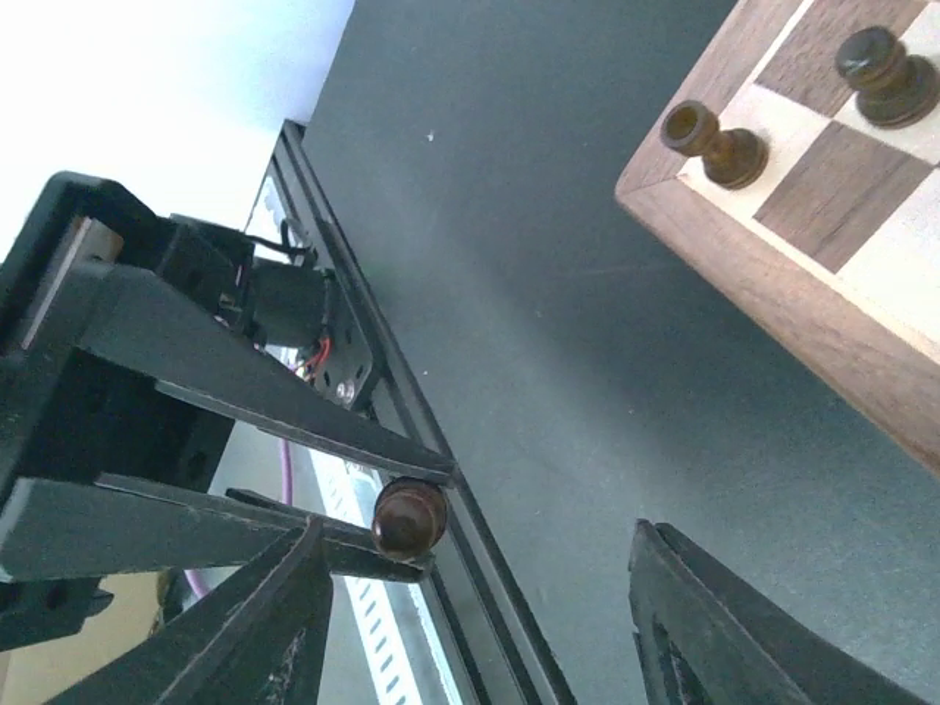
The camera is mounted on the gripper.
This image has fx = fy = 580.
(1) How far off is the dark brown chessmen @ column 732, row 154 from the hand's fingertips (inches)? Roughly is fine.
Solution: about 5 in
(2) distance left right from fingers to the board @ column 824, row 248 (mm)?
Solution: right 89 mm
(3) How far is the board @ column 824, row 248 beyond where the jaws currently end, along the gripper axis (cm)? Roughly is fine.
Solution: about 7 cm
